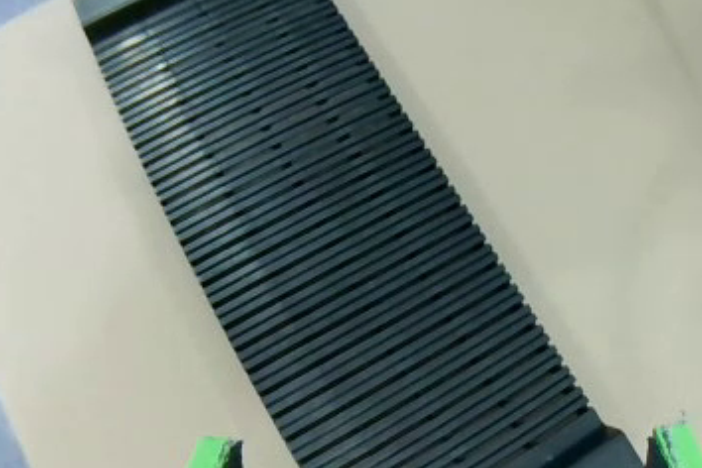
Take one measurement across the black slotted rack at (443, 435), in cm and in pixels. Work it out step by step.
True size ≈ 17.6 cm
Edge pixels: (223, 325), (450, 183)
Apparent size = √((450 − 223)² + (325 − 183)²) = 268 px
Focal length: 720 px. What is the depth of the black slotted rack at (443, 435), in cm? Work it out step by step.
Distance = focal length × true size / apparent size = 720 × 17.6 / 268 = 47.3 cm
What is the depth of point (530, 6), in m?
0.567
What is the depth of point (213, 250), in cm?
44.6
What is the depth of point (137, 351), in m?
0.437
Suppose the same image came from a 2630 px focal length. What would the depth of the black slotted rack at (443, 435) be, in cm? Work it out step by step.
Distance = focal length × true size / apparent size = 2630 × 17.6 / 268 = 172.7 cm
